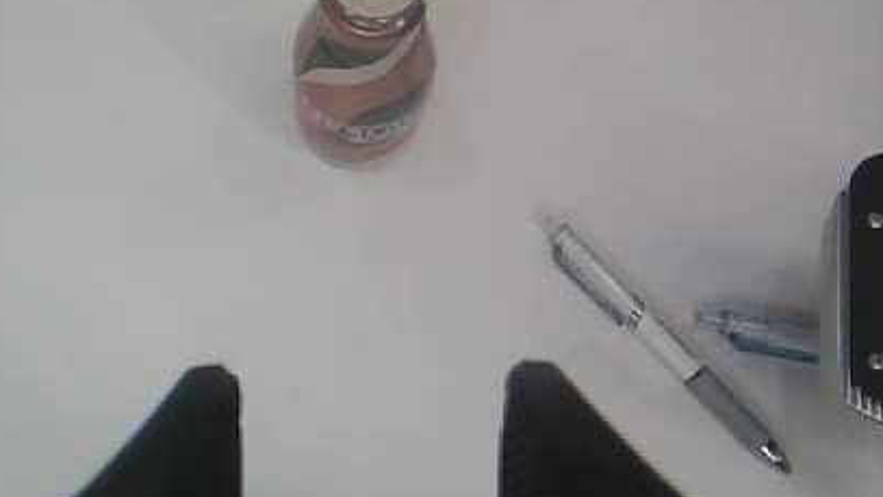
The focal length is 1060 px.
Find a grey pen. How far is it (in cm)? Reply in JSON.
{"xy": [576, 259], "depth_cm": 47.3}
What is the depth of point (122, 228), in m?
0.475
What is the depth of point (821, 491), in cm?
45.6
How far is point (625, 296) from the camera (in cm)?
46.8
